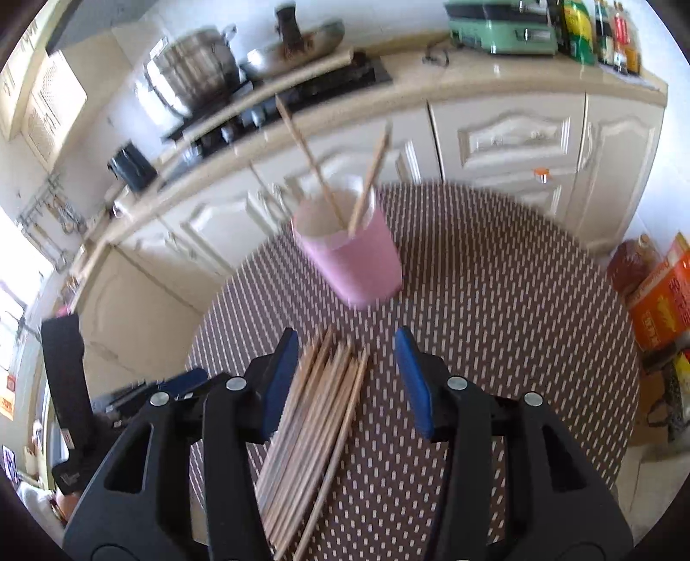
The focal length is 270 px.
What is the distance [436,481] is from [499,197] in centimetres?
32.9

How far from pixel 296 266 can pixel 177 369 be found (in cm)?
110.2

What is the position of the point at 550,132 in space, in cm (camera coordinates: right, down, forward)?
(46.1, -30.2, 40.9)

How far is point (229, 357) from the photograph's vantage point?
0.312m

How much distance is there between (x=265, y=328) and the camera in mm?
318

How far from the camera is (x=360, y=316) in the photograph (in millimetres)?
281

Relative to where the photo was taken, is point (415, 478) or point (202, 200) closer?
point (415, 478)

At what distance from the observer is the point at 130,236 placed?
2.454ft

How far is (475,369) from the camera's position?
8.06 inches

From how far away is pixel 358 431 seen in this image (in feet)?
0.688

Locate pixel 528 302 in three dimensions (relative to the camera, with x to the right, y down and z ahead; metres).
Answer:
(0.179, 0.036, 0.216)

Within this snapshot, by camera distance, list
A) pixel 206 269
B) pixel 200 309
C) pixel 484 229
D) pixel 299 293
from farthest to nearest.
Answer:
pixel 200 309 → pixel 206 269 → pixel 299 293 → pixel 484 229

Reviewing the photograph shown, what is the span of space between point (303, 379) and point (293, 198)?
0.475 metres

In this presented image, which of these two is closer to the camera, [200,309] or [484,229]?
[484,229]

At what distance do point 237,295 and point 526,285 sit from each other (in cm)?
37.6

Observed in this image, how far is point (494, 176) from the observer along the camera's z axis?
53.4cm

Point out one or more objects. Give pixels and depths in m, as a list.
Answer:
- beige countertop [496,82]: 0.349 m

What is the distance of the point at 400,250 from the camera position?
311 millimetres
